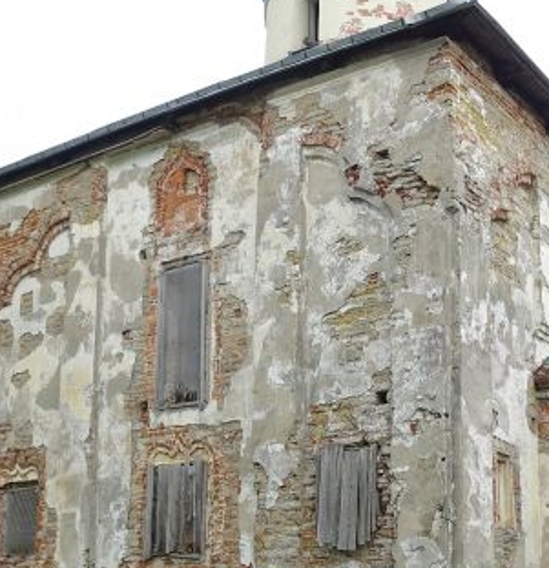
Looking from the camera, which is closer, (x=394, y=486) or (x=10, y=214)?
(x=394, y=486)

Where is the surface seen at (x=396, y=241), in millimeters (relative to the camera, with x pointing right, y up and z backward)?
(1465, 504, -15081)

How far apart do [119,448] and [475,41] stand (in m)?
7.22

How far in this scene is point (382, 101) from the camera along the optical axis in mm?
15665

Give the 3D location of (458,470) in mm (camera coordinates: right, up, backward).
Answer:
(2031, -2045, -13922)

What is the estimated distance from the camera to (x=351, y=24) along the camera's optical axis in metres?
19.6

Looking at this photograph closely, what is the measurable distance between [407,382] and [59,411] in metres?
6.10

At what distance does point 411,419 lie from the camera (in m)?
14.4

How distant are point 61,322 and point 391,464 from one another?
21.2 ft

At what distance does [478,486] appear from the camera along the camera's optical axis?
14307 mm

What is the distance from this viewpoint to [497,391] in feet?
49.5

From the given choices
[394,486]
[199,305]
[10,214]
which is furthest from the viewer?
[10,214]

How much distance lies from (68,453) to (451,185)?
6.97 m

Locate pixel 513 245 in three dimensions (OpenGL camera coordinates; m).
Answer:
(3.05, 0.49, -16.02)

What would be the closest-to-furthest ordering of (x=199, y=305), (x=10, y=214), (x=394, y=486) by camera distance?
(x=394, y=486), (x=199, y=305), (x=10, y=214)

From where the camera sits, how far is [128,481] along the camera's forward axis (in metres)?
17.2

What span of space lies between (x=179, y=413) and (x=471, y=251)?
14.8 feet

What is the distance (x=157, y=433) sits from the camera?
16.9 meters

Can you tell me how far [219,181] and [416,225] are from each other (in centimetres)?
338

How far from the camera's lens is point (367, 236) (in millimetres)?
15379

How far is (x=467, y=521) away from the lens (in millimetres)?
13953

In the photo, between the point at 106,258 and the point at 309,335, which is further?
the point at 106,258

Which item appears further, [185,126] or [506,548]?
[185,126]
